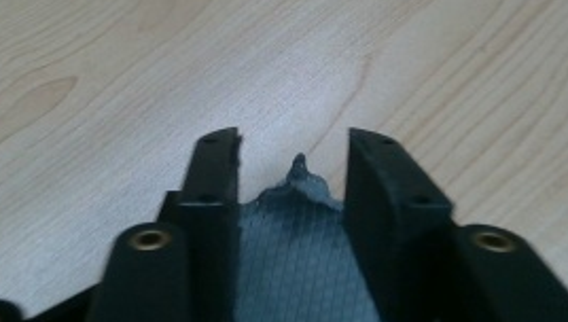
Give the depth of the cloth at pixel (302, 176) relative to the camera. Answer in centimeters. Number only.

13.0

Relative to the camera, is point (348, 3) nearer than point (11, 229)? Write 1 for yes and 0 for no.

0

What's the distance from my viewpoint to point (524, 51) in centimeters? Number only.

17.5

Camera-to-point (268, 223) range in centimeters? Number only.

12.6

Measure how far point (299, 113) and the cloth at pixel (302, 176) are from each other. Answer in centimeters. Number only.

3.3

